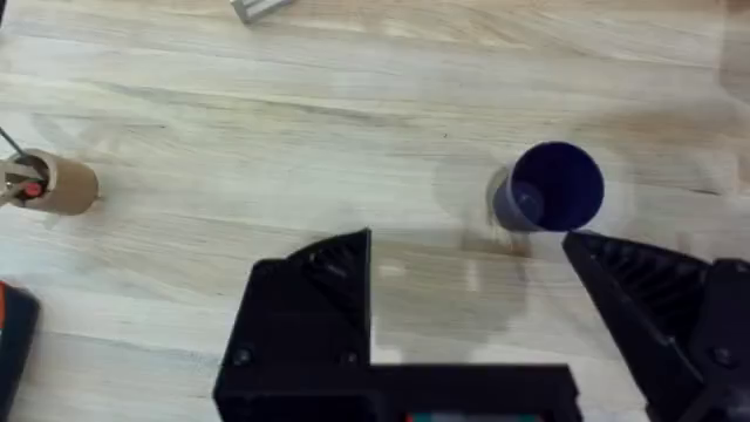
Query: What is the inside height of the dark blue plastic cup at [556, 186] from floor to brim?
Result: About 10.0 centimeters
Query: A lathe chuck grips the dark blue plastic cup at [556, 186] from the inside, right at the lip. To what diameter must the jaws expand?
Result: About 6.9 centimeters
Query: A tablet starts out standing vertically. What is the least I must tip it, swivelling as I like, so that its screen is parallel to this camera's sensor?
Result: About 81 deg
